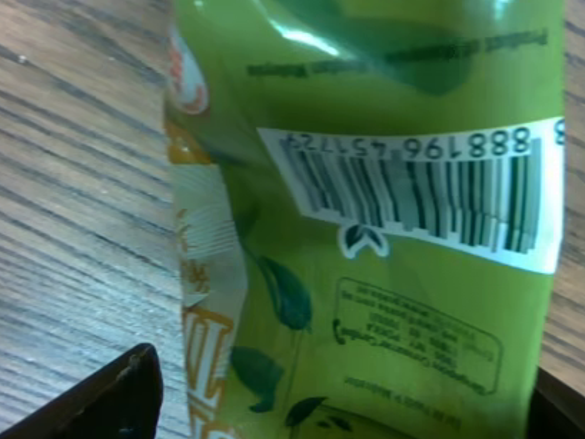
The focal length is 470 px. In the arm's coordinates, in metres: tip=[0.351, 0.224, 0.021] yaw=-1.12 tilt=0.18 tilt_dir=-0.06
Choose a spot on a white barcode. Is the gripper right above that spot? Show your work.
White barcode: at (459, 190)
Spot straight below the gripper: (319, 371)
Offset right in the picture ≈ 0.018 m
Offset up in the picture ≈ 0.042 m
Picture right, in the arm's axes = (cos(yaw), sin(yaw)) = (cos(-1.12), sin(-1.12)) = (0.436, -0.900)
Picture up, in the arm's axes = (-sin(yaw), cos(yaw)) = (0.900, 0.436)
Move = offset right × picture right + offset up × picture up = 0.018 × (0.436, -0.900) + 0.042 × (0.900, 0.436) = (0.046, 0.002) m
New position = tip + move = (0.351, 0.224) + (0.046, 0.002) = (0.397, 0.226) m
Length of the move = √(0.046² + 0.002²) = 0.046 m
Lined up (within 0.02 m)? 0.046 ≥ 0.02, so no
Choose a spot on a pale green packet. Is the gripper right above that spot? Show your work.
Pale green packet: at (364, 210)
Spot straight below the gripper: (319, 371)
Offset right in the picture ≈ 0.006 m
Offset up in the picture ≈ 0.037 m
Picture right, in the arm's axes = (cos(yaw), sin(yaw)) = (cos(-1.12), sin(-1.12)) = (0.436, -0.900)
Picture up, in the arm's axes = (-sin(yaw), cos(yaw)) = (0.900, 0.436)
Move = offset right × picture right + offset up × picture up = 0.006 × (0.436, -0.900) + 0.037 × (0.900, 0.436) = (0.036, 0.011) m
New position = tip + move = (0.351, 0.224) + (0.036, 0.011) = (0.387, 0.235) m
Length of the move = √(0.036² + 0.011²) = 0.038 m
Lined up (within 0.02 m)? 0.038 ≥ 0.02, so no
